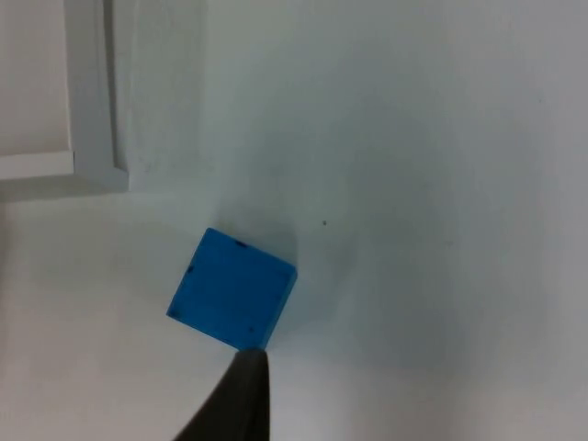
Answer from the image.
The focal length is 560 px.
<question>Is it the point at column 302, row 257 or the blue block near column 231, row 290 that's farther from the camera?</question>
<answer>The point at column 302, row 257</answer>
<question>Distance from camera to the cabinet near column 91, row 109: does it exceed 60 centimeters?</question>
<answer>No</answer>
<question>How far does the camera sit from the point at column 74, row 423, in centimeters?</question>
<answer>32.5 centimeters</answer>
<question>Taking 78 centimeters as the threshold, is the point at column 514, row 370 beyond it from the camera?</question>
<answer>No</answer>
